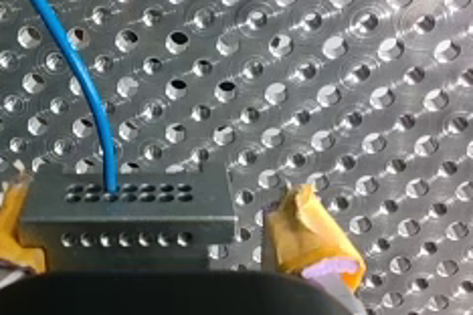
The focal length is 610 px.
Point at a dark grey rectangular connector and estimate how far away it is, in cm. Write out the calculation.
Position in the image: (144, 229)
Endpoints: (21, 218), (235, 218)
Apparent size = 235 - 21 = 214 px
Physical size: about 4.2 cm
Distance = focal length * physical size / apparent size = 610 * 4.2 / 214 = 12.0 cm
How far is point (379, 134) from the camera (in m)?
0.247
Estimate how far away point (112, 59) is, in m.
0.246
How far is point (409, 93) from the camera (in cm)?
23.7
